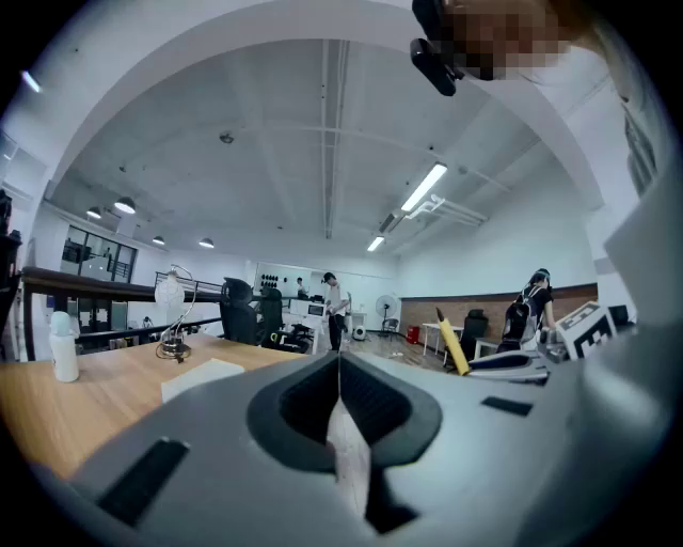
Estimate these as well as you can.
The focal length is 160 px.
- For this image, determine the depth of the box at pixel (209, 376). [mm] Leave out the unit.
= 364
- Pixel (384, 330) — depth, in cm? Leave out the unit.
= 531.4
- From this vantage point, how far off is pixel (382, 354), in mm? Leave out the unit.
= 3332
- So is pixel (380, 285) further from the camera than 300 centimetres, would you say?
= Yes
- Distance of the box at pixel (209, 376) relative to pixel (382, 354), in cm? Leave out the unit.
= 360.5
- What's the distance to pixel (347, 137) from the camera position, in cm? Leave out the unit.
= 192.9
